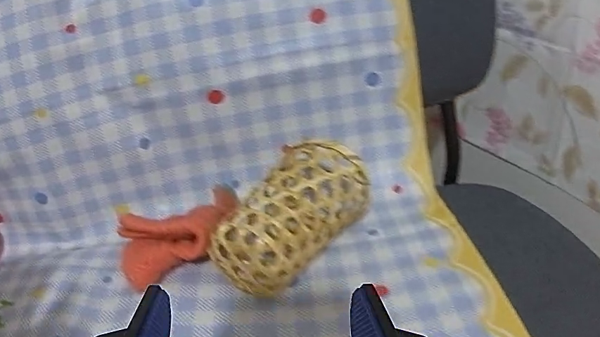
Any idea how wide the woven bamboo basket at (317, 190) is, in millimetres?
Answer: Looks like 76 millimetres.
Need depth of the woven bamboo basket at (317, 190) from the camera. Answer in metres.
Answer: Depth: 0.35 metres.
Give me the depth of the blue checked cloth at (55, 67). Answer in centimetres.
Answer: I'd estimate 38 centimetres.
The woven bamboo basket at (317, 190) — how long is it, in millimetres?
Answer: I'd guess 150 millimetres.
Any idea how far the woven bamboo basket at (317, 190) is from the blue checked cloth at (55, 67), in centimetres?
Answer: Around 28 centimetres, point to point.
